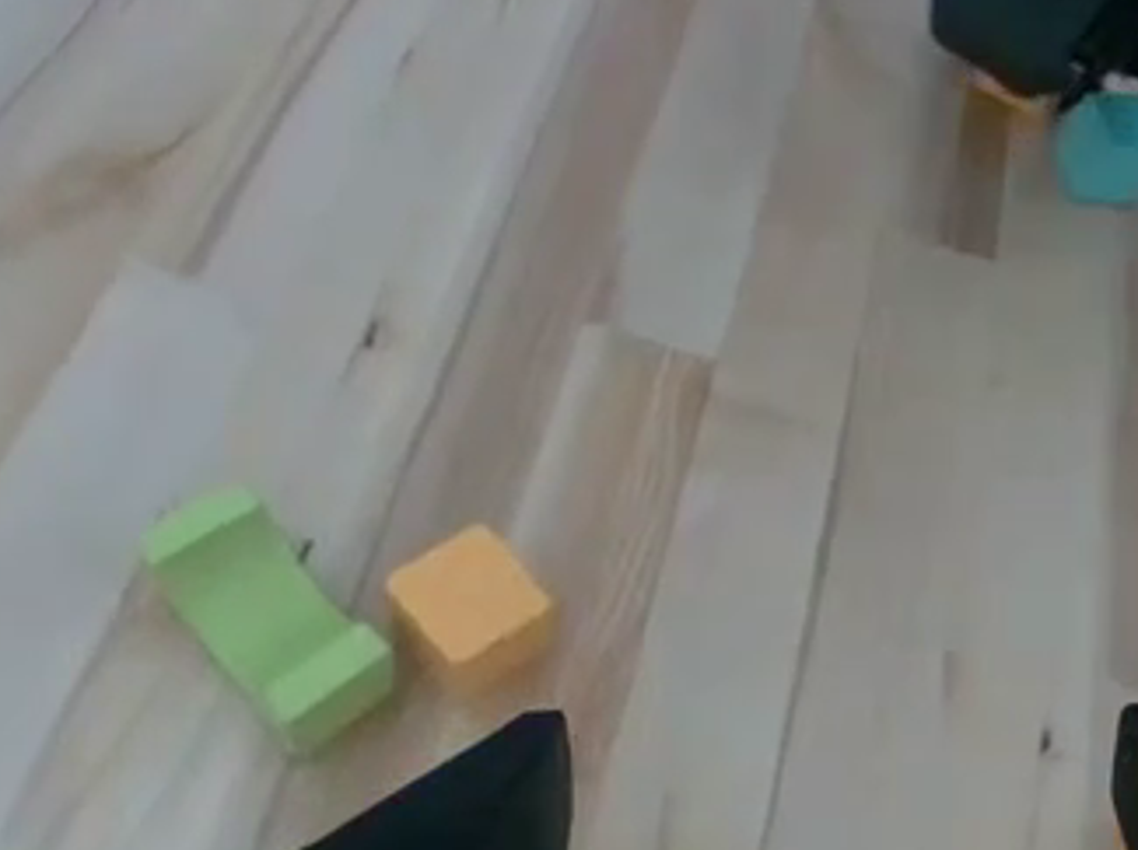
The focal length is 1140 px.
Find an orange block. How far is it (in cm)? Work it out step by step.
Position in the image: (467, 599)
Edges: (418, 649), (527, 567)
Size in pixels = √((527 - 418)² + (649 - 567)²) = 136 px
Physical size ≈ 3.3 cm
Distance from the camera = focal length × physical size / size in pixels = 1140 × 3.3 / 136 = 27.7 cm
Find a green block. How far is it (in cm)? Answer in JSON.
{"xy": [267, 617], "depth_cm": 28.4}
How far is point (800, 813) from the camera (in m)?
0.305
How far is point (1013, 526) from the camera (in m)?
0.363
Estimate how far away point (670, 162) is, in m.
0.397
